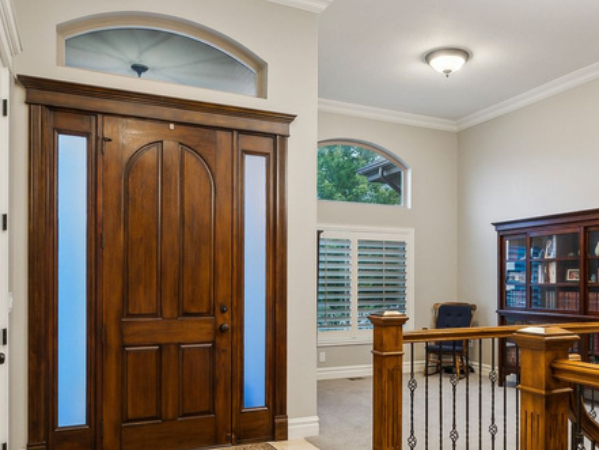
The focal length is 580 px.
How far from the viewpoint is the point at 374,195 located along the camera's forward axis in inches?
307

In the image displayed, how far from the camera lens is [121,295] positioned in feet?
13.0

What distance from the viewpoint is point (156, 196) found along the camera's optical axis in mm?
4087

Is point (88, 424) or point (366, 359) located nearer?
point (88, 424)

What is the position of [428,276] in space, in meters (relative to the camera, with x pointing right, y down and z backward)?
(1.79, 0.73, -7.72)

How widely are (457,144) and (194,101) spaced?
4.93m

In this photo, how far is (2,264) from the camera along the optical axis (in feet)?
10.6

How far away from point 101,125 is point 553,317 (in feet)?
15.0

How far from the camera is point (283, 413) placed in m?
4.27

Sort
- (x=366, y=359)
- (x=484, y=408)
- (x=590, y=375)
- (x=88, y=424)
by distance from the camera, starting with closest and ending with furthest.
(x=590, y=375)
(x=88, y=424)
(x=484, y=408)
(x=366, y=359)

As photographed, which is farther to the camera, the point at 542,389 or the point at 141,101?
the point at 141,101

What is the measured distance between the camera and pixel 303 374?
4.38 m

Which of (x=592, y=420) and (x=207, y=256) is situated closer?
(x=592, y=420)

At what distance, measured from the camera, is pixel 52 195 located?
3.85 meters

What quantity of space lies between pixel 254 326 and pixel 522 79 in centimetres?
426

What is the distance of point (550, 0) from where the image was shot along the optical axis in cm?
461

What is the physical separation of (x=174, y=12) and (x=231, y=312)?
6.99ft

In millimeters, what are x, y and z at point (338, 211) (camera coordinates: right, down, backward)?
(534, -141, -7326)

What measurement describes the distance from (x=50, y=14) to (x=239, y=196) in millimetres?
1632

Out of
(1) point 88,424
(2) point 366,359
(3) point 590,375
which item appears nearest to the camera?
(3) point 590,375

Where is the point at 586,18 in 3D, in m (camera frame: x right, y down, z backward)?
(2.46, -1.74, -4.89)

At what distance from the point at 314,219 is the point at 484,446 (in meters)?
2.24

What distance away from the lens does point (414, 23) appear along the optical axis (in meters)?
5.14
